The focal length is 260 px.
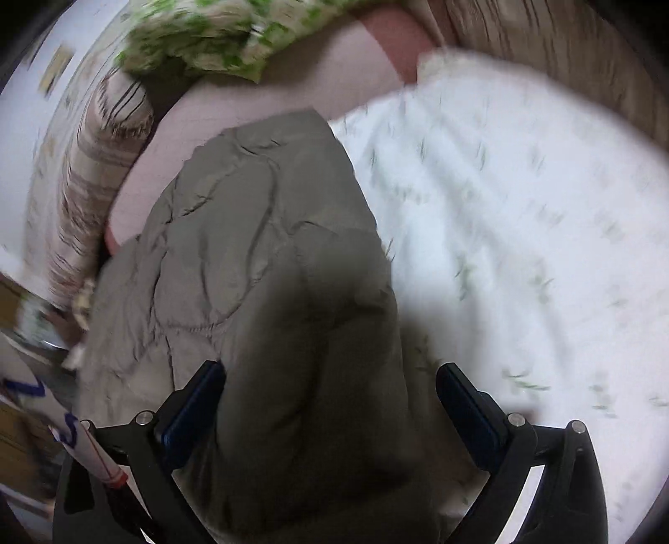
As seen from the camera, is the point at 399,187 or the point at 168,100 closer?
the point at 399,187

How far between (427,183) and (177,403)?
0.196m

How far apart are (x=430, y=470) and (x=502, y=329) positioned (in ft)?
0.247

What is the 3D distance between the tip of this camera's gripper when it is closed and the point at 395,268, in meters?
0.067

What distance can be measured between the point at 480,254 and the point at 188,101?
478 millimetres

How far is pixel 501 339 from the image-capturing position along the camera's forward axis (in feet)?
0.340

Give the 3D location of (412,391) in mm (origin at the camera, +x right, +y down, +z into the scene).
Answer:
(41, 51, 117)

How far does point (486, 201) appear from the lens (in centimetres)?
13.6

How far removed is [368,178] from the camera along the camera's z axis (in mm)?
205

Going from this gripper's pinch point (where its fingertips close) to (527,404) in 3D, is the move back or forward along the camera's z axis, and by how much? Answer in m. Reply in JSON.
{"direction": "back", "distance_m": 0.046}

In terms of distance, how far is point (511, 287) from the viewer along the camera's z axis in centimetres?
11.0

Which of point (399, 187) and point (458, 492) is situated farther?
point (399, 187)

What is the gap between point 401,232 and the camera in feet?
0.538

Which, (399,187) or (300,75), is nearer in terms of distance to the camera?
(399,187)

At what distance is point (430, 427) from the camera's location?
0.103 metres

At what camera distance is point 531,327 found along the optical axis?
9.7cm

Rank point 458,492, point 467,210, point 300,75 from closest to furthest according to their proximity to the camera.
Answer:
point 458,492
point 467,210
point 300,75

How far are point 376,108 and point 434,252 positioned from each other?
0.809ft

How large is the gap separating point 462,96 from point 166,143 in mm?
452

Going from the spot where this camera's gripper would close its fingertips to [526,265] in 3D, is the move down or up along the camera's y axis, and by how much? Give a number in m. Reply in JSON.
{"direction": "up", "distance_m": 0.049}

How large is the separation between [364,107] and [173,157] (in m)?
0.318

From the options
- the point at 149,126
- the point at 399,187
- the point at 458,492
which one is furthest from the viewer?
the point at 149,126

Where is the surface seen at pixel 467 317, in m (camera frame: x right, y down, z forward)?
(0.070, 0.015, 0.118)

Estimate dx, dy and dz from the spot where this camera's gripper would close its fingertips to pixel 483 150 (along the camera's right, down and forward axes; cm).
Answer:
(11.7, -14.3, 2.3)

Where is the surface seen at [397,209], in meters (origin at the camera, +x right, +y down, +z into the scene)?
(0.047, -0.056, 0.174)

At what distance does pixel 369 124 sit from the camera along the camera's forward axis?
252 mm

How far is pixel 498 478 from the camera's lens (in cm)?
4.0
